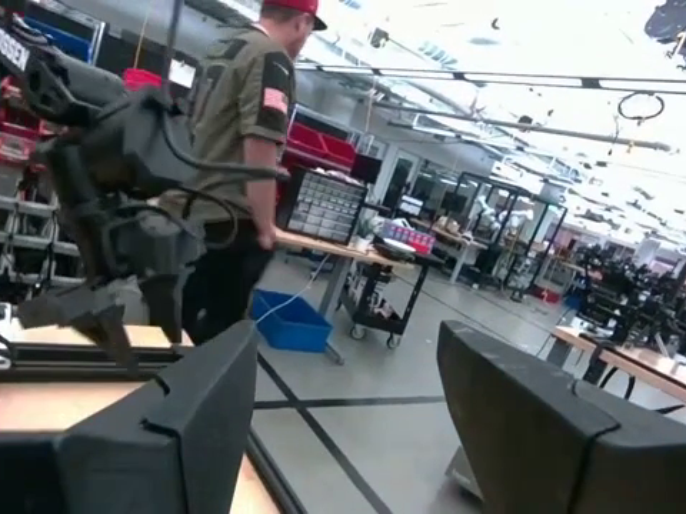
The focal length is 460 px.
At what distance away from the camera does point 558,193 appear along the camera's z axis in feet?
19.200

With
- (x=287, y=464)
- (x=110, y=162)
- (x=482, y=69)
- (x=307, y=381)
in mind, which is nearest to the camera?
(x=110, y=162)

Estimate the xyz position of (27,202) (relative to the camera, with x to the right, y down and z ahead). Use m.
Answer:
(-1.381, -0.242, 1.888)

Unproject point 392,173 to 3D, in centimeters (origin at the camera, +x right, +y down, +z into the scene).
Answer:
(60.5, -105.4, 589.4)

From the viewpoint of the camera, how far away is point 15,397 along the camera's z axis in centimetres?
54.0

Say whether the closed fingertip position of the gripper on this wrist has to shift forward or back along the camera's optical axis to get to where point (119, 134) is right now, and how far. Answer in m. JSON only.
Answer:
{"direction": "forward", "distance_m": 0.219}

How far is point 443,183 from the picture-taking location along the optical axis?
233.51 inches

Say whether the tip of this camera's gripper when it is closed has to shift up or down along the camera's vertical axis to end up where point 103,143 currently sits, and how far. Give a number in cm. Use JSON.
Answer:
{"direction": "up", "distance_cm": 10.7}

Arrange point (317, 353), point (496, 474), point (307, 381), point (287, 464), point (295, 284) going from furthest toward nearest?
point (295, 284) > point (317, 353) > point (307, 381) > point (287, 464) > point (496, 474)

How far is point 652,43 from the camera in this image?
4.006 metres

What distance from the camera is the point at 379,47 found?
5.403 m

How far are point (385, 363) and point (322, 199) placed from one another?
1331 millimetres

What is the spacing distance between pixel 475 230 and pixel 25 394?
5.855m

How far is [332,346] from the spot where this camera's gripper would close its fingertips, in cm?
315.6

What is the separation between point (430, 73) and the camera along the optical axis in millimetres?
5477

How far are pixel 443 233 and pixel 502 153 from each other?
3.960ft

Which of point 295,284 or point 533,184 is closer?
point 295,284

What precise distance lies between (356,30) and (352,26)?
0.090 m

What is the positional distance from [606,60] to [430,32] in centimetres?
171.2

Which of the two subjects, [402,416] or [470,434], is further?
[402,416]

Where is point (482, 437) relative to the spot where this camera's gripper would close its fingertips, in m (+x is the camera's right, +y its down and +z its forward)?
(0.025, 0.014, -0.024)

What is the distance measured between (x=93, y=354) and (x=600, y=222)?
618.5 cm

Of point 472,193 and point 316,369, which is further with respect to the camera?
point 472,193

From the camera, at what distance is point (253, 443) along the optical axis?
0.610 metres

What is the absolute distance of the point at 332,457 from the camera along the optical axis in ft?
6.859

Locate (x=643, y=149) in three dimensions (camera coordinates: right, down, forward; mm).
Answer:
(3339, -1205, 5427)

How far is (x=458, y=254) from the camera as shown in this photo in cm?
602.9
